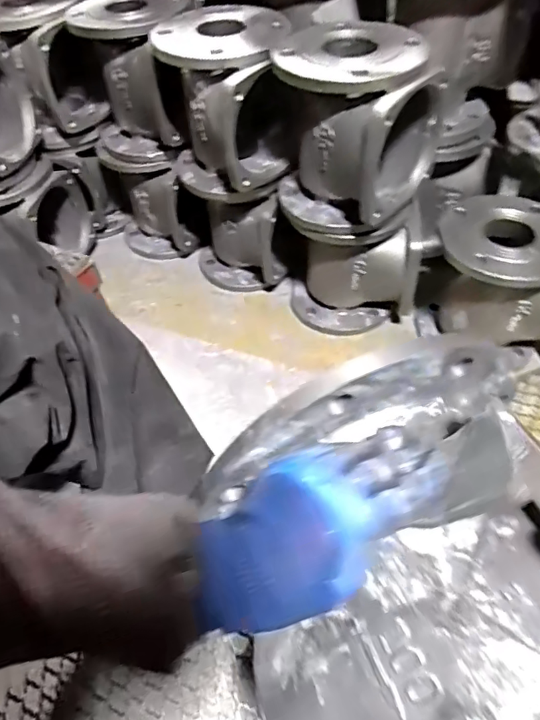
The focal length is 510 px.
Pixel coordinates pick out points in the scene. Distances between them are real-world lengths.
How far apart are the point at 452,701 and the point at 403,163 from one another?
58.9 centimetres

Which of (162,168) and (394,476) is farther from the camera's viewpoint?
(162,168)

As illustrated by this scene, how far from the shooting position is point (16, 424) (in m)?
0.342

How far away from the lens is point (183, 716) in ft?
1.709

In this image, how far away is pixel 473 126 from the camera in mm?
753

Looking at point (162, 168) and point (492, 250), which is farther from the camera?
point (162, 168)

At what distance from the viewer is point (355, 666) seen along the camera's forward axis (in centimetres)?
33.0

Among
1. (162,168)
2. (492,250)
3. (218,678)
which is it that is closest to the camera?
(218,678)

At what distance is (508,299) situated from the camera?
2.239 ft

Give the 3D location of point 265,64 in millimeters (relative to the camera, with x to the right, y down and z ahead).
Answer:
(-5, -348, 599)

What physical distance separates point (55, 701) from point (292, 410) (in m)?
0.439

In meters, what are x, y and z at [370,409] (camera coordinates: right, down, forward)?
(0.077, 0.038, 0.390)

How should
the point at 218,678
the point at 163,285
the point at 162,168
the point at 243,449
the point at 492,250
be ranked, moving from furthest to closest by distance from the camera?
1. the point at 163,285
2. the point at 162,168
3. the point at 492,250
4. the point at 218,678
5. the point at 243,449

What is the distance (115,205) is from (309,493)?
0.899 meters

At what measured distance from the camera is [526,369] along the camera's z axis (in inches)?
29.96

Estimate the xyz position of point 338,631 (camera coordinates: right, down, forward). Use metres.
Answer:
(0.046, 0.185, 0.347)

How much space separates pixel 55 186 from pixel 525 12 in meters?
0.767

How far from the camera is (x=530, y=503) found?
288 mm

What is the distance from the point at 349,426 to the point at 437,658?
15.9 cm

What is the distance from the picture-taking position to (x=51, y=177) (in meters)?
0.865

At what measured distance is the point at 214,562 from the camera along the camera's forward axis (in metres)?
0.301

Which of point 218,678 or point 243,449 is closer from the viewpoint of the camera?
point 243,449

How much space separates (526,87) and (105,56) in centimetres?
95.3
